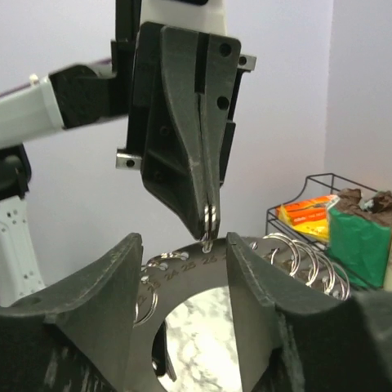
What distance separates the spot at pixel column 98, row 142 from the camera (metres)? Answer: 0.771
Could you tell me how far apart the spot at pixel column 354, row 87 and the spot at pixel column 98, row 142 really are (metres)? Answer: 0.645
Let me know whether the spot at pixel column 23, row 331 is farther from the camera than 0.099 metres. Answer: no
